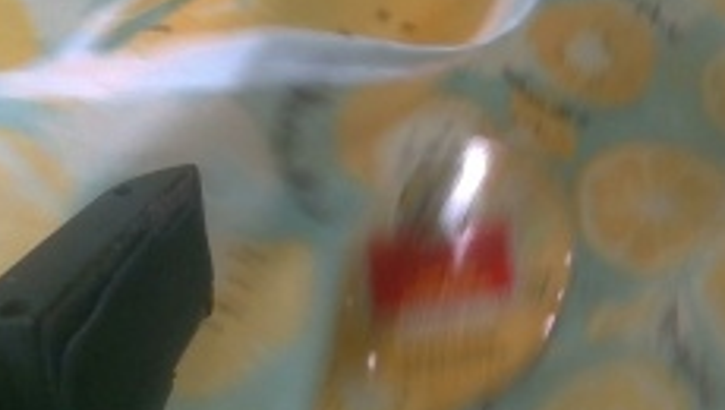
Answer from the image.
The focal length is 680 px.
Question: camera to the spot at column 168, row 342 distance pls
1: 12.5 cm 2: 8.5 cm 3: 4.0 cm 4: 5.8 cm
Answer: 2

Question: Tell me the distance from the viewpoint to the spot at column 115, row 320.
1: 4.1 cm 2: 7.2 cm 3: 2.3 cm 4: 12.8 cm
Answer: 2

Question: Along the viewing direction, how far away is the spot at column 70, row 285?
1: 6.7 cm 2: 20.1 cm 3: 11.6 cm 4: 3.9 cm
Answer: 1

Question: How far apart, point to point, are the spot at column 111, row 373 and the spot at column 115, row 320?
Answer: 0.5 cm

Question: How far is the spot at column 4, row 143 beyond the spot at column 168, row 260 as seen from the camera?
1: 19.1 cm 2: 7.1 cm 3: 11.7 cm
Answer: 3

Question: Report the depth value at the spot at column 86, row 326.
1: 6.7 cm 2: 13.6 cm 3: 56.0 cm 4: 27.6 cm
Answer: 1

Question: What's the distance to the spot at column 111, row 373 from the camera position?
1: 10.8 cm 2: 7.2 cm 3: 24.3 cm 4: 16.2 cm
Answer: 2

